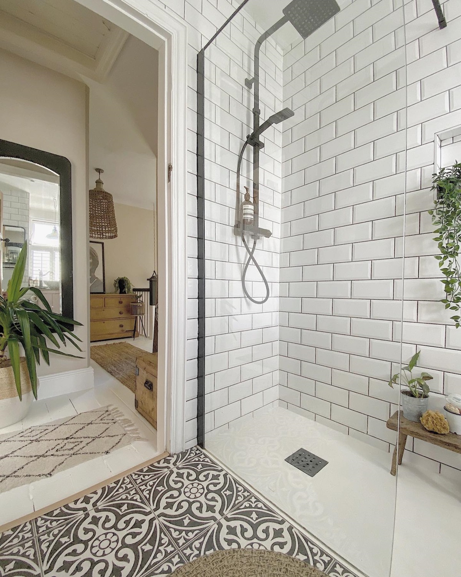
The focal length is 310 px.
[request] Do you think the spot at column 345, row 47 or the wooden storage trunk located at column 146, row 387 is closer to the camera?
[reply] spot at column 345, row 47
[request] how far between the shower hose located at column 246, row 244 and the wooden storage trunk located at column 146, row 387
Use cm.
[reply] 109.1
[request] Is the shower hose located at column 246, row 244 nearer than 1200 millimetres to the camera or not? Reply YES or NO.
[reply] NO
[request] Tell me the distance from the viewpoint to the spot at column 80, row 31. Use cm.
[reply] 214.1
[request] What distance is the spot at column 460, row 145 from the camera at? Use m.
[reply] 1.487
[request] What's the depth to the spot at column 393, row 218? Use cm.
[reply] 144.6
